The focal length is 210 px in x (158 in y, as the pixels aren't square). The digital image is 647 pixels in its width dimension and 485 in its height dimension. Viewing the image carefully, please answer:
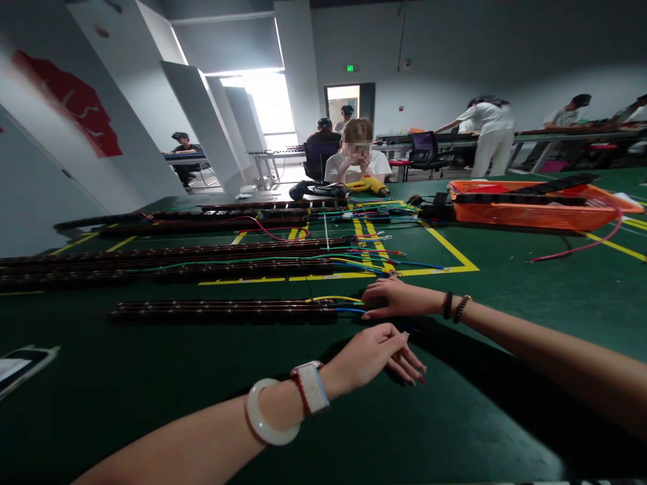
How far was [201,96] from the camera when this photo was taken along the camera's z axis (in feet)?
7.319

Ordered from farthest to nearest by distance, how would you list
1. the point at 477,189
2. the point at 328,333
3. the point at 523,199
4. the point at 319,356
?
the point at 477,189
the point at 523,199
the point at 328,333
the point at 319,356

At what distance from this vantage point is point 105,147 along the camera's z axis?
1171 mm

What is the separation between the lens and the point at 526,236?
57.3 centimetres

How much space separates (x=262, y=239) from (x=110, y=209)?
101.9cm

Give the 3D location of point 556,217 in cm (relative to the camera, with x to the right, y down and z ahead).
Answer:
(66.2, -9.4, 57.9)

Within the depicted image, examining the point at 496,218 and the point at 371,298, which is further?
the point at 496,218

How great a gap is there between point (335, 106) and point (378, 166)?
21.887 feet

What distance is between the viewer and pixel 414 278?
1.480 feet

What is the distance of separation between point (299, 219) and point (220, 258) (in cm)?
31.3

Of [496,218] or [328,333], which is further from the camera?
[496,218]

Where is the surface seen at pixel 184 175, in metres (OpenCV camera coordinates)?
(-2.556, -1.642, 3.973)

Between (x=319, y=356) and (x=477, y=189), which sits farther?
(x=477, y=189)

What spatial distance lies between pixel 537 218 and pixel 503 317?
1.870ft

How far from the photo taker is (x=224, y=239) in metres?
0.660

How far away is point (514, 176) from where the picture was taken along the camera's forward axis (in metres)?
2.852

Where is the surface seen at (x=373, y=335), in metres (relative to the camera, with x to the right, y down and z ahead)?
(0.067, 0.165, 0.281)

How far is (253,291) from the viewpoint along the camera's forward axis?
0.441 meters

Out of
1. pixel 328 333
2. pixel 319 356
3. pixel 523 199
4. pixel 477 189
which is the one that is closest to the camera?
pixel 319 356

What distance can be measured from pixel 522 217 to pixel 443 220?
0.204m

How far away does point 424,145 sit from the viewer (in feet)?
8.327

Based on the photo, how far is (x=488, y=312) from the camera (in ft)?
0.850

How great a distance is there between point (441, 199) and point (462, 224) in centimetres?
21.8
